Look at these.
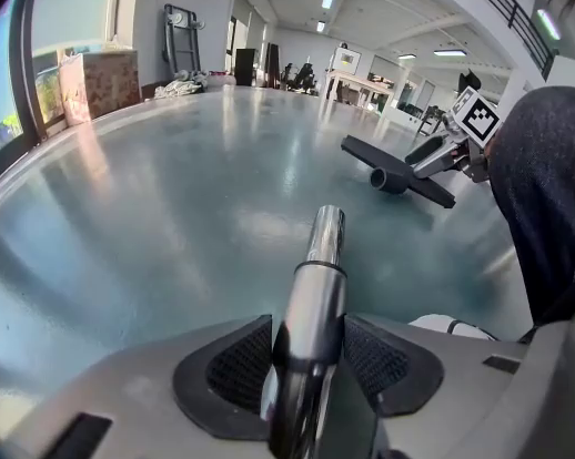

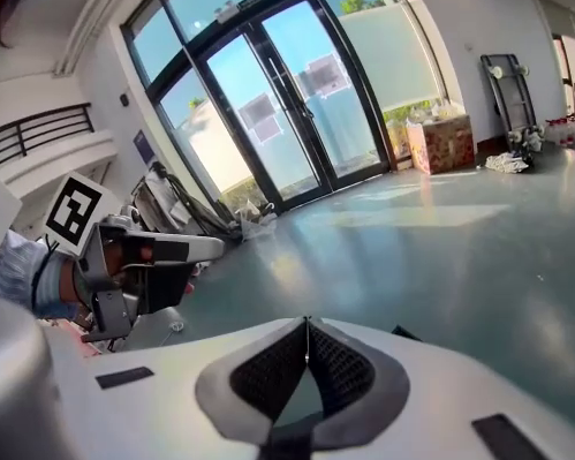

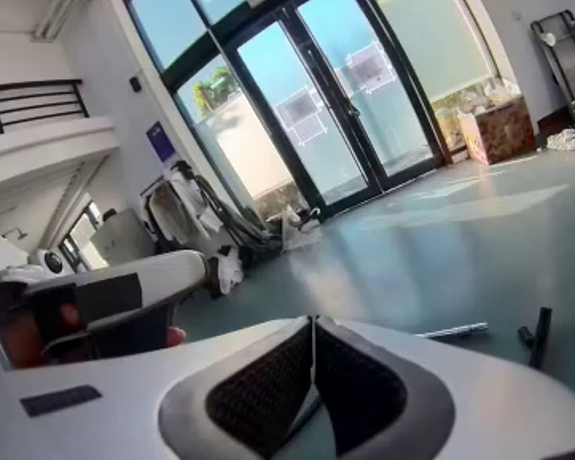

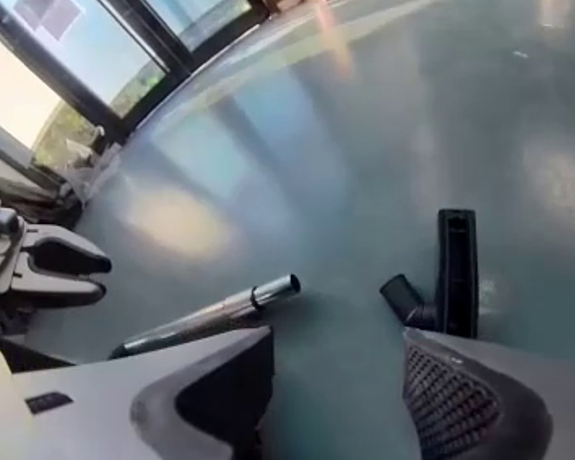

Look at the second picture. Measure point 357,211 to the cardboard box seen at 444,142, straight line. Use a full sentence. Point 357,211 and the cardboard box seen at 444,142 sit about 45 inches from each other.
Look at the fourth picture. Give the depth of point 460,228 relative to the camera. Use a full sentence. By my estimate, point 460,228 is 10 inches from the camera.
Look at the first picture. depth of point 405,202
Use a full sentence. The camera sees point 405,202 at a depth of 11 inches.
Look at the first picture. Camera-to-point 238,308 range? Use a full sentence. The camera sees point 238,308 at a depth of 5 inches.
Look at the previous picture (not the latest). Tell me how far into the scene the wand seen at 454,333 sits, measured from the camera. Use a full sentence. Measured from the camera, the wand seen at 454,333 is 34 inches away.
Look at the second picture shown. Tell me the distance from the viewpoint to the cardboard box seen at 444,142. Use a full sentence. In camera coordinates, the cardboard box seen at 444,142 has a depth of 47 inches.
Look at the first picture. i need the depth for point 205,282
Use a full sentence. The estimated depth of point 205,282 from the camera is 5 inches.
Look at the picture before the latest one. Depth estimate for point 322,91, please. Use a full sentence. The scene depth at point 322,91 is 91 inches.
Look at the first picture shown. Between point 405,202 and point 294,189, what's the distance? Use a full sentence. Point 405,202 and point 294,189 are 9 inches apart.
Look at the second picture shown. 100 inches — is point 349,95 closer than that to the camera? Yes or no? Yes.
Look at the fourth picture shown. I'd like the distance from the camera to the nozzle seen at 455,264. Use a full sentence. The nozzle seen at 455,264 appears at a camera distance of 9 inches.
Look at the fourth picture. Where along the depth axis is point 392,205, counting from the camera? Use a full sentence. From where the picture was taken, point 392,205 is about 14 inches away.
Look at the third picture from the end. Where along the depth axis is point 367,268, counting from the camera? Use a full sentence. Seen from the camera, point 367,268 lies at a depth of 36 inches.
